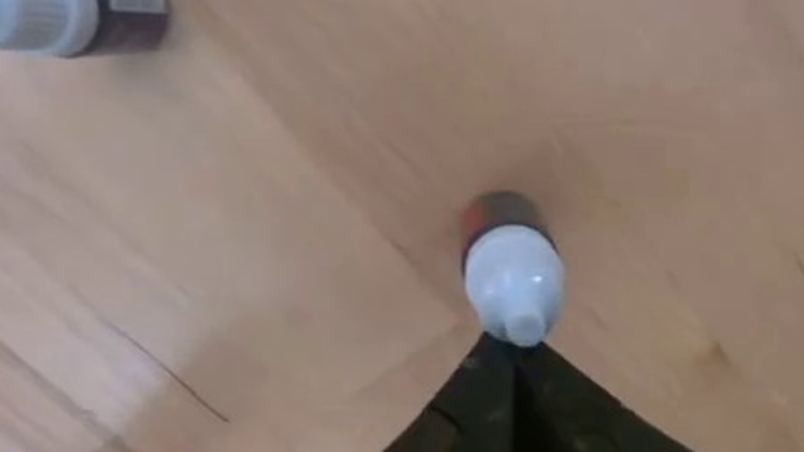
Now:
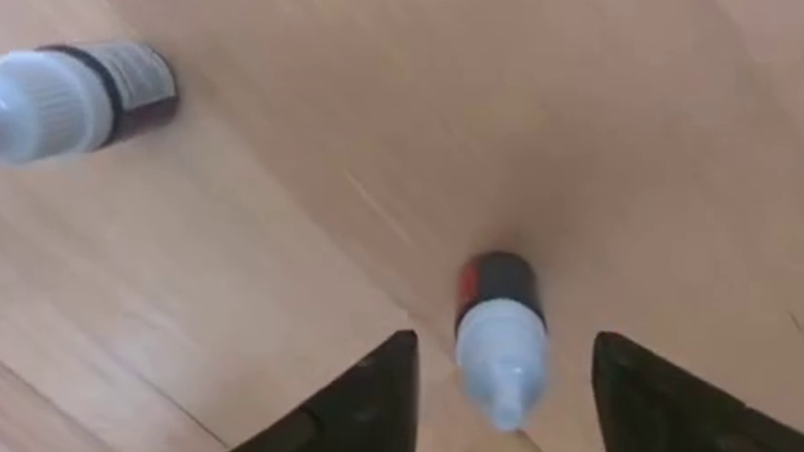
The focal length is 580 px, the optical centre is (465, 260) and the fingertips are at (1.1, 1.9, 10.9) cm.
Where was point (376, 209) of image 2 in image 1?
[378, 145]
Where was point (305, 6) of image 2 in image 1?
out of view
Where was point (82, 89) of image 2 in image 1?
out of view
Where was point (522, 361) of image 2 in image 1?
[538, 273]
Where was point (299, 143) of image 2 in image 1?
[299, 72]
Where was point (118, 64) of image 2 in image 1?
out of view
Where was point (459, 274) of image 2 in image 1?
[464, 213]
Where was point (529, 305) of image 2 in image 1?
[538, 229]
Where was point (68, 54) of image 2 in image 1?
out of view
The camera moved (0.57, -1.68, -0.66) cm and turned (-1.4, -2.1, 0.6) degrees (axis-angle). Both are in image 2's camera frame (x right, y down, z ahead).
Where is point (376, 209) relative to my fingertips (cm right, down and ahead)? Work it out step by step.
Same point in image 1: (378, 145)
Lens distortion: small
Without the rotation = (378, 145) rotated by (1.4, 2.1, -0.6) degrees = (398, 132)
Parallax in y = 132 - 209 = -77 px
Pixels from centre = 132 - 260 = -128 px
Depth = (focal length * move down - pixels from centre * move ahead) / parallax = (580 * (-1.68) - (-128) * (-0.66)) / (-77) = (-974.4 - 84.48) / (-77) = -1058.88 / (-77) = 13.8 cm
Right of the camera = (x - centre x) * depth / focal length = (376 - 465) * 13.8 / 580 = -2.1 cm
Down from the camera = (y - centre y) * depth / focal length = (209 - 260) * 13.8 / 580 = -1.2 cm
From the fingertips = (right, down, depth) - fingertips = (-2.1, -1.2, 13.8) - (1.1, 1.9, 10.9) = (-3.2, -3.1, 2.9) cm
Would the fingertips close on that exact spot? no
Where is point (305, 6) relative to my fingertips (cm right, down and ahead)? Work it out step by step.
Same point in image 1: out of view, so can't triangulate
Depth ≈ 11.8 cm
Right of the camera = (x - centre x) * depth / focal length = (305 - 465) * 11.8 / 580 = -3.3 cm
Down from the camera = (y - centre y) * depth / focal length = (6 - 260) * 11.8 / 580 = -5.2 cm
From the fingertips = (right, down, depth) - fingertips = (-3.3, -5.2, 11.8) - (1.1, 1.9, 10.9) = (-4.4, -7.1, 0.9) cm
Would the fingertips close on that exact spot? no
